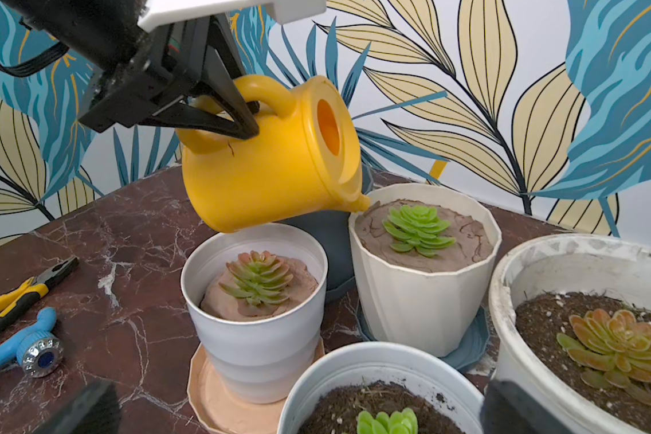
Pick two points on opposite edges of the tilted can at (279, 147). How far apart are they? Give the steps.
Real size ≈ 14.0 cm
Edges: (182, 163), (356, 135)
Size in pixels = √((356 − 182)² + (163 − 135)²) = 176 px
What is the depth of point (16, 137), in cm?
65.1
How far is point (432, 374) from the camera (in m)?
0.258
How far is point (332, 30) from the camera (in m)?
0.711
